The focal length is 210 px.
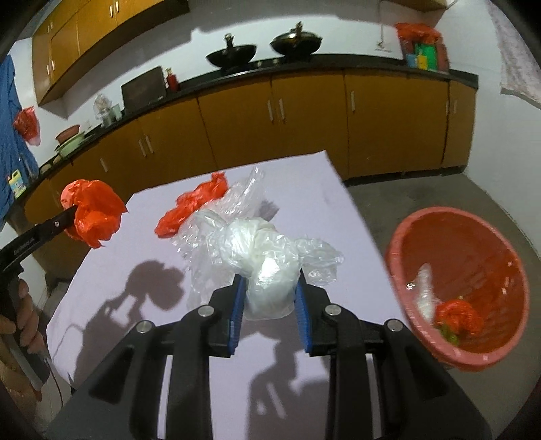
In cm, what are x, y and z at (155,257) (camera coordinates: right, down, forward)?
(-19.6, 6.2, 31.4)

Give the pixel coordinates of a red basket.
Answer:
(467, 288)

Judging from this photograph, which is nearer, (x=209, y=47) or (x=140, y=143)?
(x=140, y=143)

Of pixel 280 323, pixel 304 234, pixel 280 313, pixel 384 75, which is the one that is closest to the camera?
pixel 280 313

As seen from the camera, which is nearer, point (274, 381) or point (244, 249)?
point (244, 249)

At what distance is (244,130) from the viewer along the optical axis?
3.321 feet

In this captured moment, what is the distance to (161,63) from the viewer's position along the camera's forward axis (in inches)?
43.69

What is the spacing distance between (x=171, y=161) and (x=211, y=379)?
118.1 centimetres

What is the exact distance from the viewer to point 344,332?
2.43 inches

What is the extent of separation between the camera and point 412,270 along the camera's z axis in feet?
1.06

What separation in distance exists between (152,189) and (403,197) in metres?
1.29

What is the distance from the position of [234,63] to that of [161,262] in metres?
1.19

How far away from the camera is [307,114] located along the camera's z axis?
96.1cm

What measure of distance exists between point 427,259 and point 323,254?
35.5 centimetres

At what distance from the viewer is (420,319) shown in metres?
0.16

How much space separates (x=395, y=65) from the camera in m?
0.73

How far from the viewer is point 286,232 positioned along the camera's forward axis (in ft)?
1.00

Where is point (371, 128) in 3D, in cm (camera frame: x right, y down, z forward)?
(58.0, -52.0, 99.4)
